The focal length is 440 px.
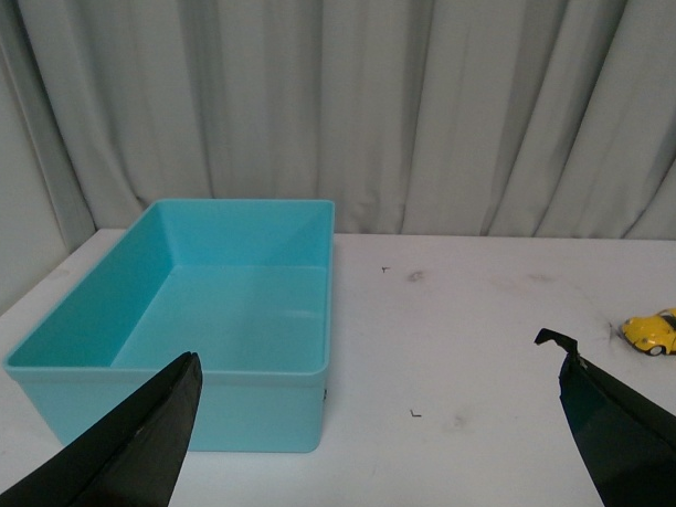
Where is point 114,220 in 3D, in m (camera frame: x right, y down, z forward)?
(-0.341, -0.051, 0.665)

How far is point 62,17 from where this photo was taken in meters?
0.512

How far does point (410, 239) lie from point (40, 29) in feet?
1.862

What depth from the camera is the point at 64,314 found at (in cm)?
38.6

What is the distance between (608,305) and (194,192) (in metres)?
0.575

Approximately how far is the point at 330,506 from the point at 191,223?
0.389m

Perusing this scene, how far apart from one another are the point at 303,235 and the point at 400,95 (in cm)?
21.9

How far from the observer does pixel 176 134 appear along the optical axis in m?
0.586

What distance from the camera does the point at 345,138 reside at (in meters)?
0.598

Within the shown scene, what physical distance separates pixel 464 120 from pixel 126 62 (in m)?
0.443

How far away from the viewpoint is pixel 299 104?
582mm

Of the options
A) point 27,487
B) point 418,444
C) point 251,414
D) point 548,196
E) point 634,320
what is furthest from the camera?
point 548,196

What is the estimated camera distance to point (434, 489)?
1.120 ft

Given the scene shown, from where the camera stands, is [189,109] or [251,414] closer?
[251,414]

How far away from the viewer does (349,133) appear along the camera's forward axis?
0.594 m

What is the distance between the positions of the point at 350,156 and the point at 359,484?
0.414 metres

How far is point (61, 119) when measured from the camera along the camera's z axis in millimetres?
587

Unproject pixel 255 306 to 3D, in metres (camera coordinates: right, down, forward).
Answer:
(-0.101, 0.065, 0.537)

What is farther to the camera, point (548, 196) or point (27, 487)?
point (548, 196)

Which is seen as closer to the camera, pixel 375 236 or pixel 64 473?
pixel 64 473

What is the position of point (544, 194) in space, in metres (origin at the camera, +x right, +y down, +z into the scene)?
(0.298, -0.085, 0.642)

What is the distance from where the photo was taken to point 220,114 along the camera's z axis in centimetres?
59.2

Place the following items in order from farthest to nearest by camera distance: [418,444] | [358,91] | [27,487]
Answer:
1. [358,91]
2. [418,444]
3. [27,487]
